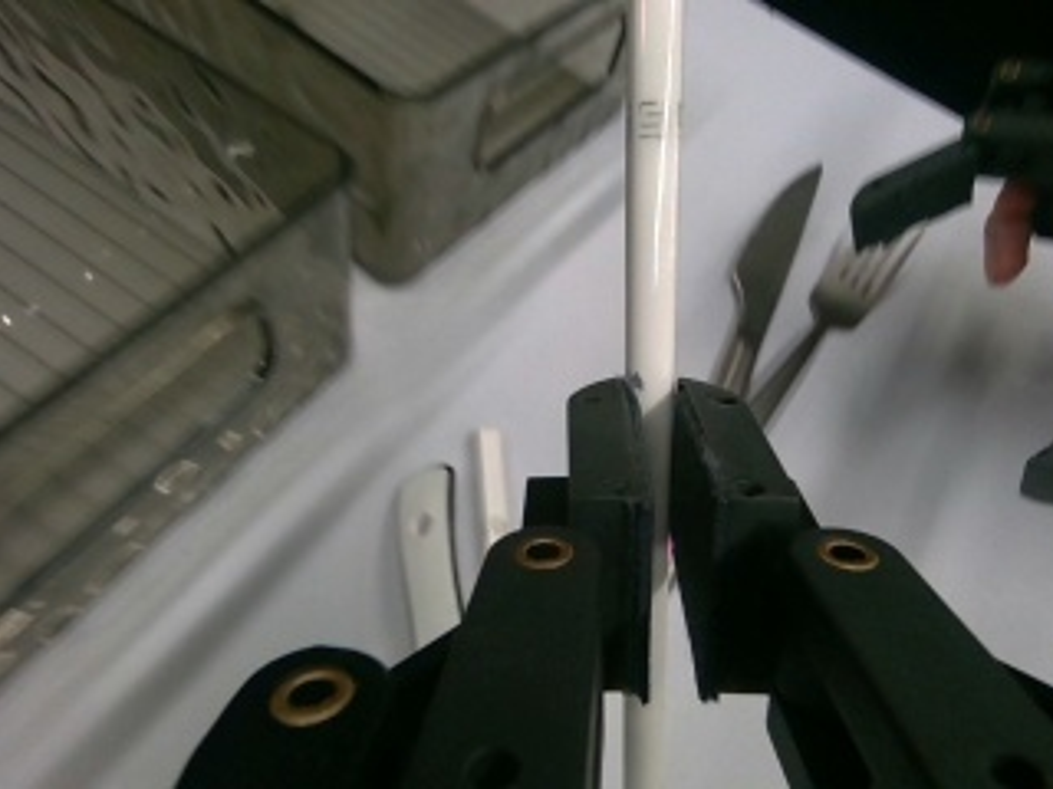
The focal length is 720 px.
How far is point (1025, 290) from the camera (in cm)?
32.0
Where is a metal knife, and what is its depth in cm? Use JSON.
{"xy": [771, 248], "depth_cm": 29.0}
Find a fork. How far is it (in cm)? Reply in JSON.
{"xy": [847, 290], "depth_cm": 28.9}
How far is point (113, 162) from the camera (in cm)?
22.6
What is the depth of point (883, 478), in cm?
25.0
